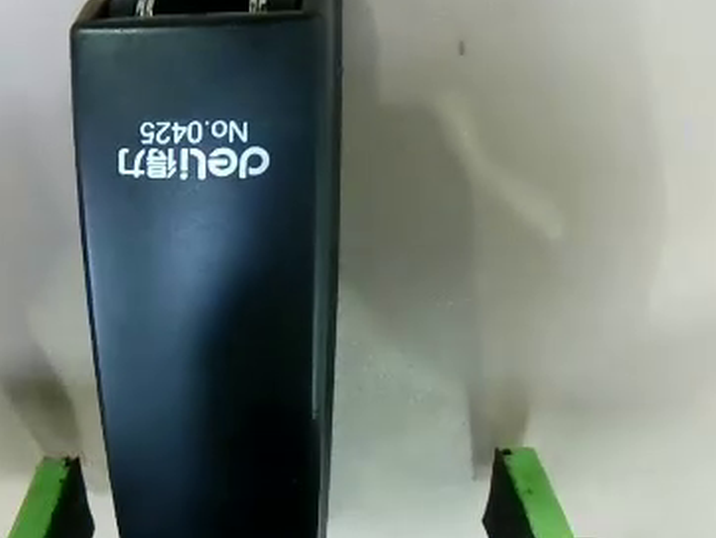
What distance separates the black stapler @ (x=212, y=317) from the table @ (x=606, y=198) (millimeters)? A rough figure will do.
It comes to 70 mm.

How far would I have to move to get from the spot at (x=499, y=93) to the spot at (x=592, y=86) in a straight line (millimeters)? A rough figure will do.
15 mm or so.

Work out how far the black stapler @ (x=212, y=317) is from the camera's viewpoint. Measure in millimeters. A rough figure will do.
I'd estimate 87 mm.

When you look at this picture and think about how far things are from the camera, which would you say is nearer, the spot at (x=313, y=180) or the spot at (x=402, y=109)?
The spot at (x=313, y=180), it seems.

